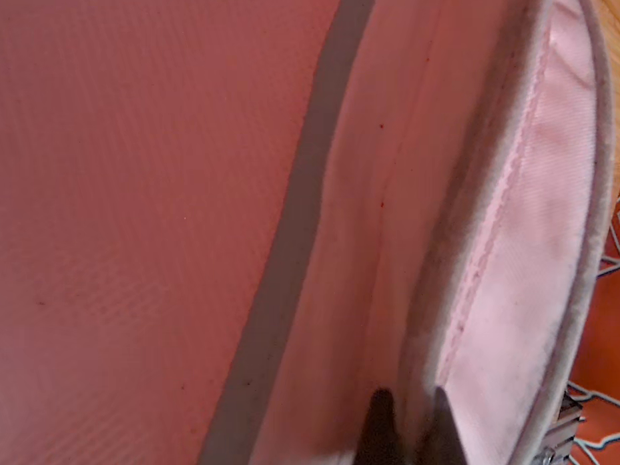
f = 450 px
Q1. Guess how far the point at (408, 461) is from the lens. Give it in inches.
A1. 3.2 in.

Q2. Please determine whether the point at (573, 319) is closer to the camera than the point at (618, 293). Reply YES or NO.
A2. YES.

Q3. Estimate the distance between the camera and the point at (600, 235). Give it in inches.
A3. 4.0 in.

